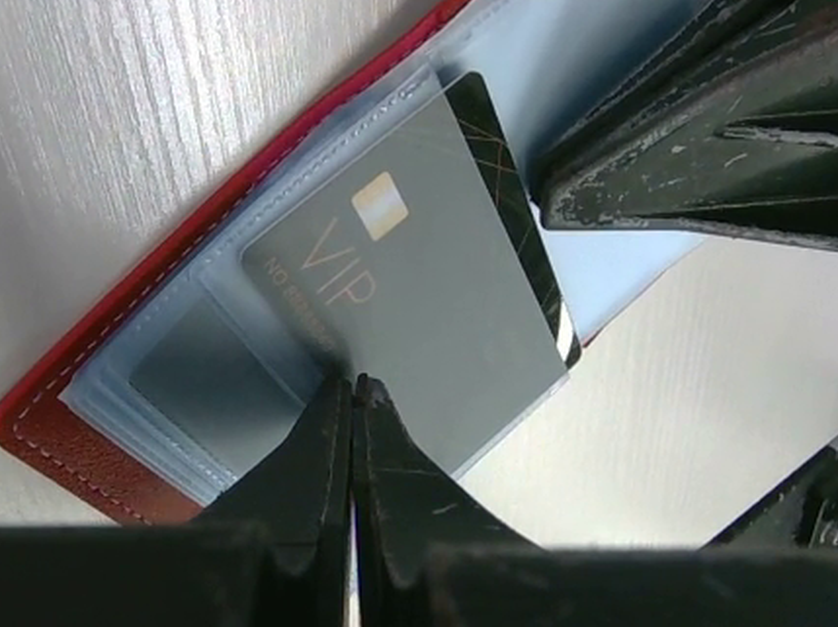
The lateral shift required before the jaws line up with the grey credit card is 1.0 cm to the right.
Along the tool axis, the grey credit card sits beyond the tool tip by 1.7 cm.
